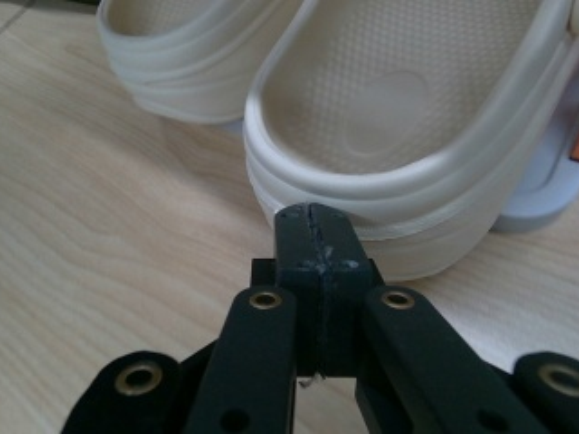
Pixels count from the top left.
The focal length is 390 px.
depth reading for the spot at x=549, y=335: 13.1 cm
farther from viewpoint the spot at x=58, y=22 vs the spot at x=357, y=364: The spot at x=58, y=22
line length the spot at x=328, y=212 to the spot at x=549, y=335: 9.0 cm
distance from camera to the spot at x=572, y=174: 14.1 cm
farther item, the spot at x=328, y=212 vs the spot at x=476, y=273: The spot at x=476, y=273
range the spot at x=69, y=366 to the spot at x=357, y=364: 14.1 cm
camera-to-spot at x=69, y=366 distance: 16.4 cm
